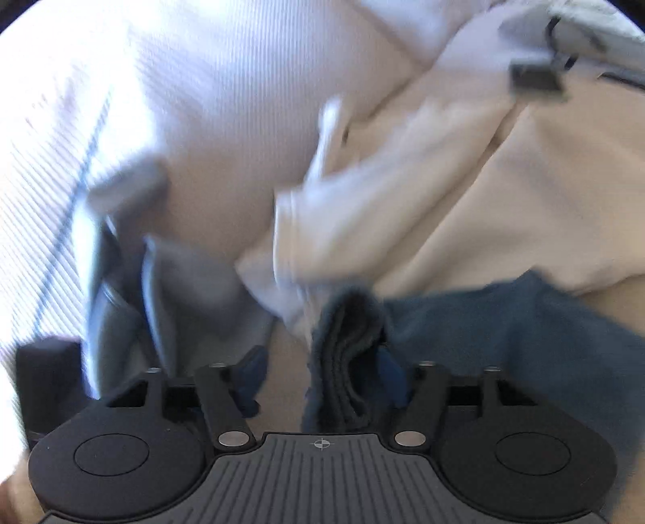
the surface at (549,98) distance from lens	22.9 cm
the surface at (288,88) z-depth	32.5 cm
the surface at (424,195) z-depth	22.4 cm
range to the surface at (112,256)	24.2 cm
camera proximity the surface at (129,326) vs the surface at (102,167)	the surface at (129,326)
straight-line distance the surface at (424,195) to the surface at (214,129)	25.3 cm
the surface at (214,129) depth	30.9 cm
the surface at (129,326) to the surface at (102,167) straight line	21.8 cm
